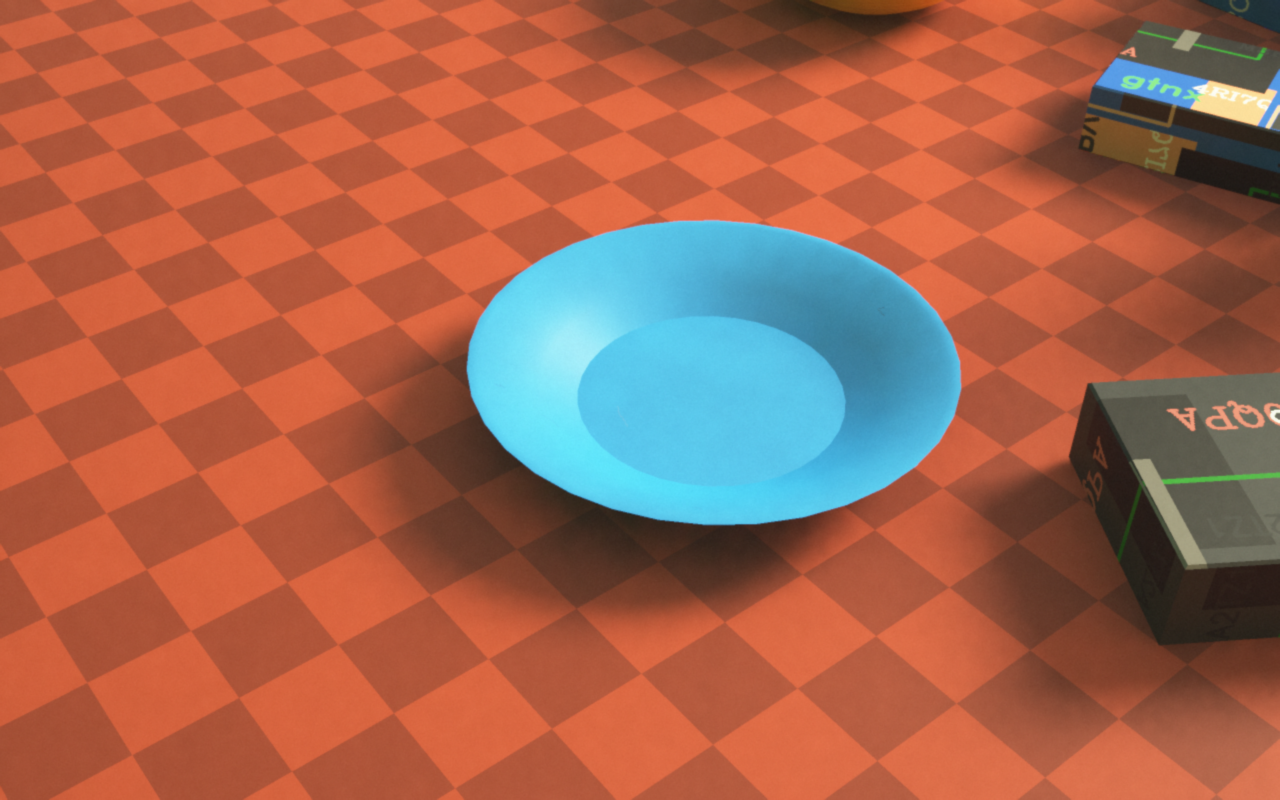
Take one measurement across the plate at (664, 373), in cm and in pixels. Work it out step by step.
True size: about 14.5 cm
Edge pixels: (467, 373), (959, 373)
Size in the image = 959 - 467 = 492 px
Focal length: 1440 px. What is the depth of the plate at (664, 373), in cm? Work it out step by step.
Depth = focal length * true size / size in the image = 1440 * 14.5 / 492 = 42.4 cm
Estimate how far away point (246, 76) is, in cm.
61.4
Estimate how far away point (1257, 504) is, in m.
0.369
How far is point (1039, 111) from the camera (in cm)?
59.2
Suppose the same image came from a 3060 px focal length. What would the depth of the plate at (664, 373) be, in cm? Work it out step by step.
Depth = focal length * true size / size in the image = 3060 * 14.5 / 492 = 90.2 cm
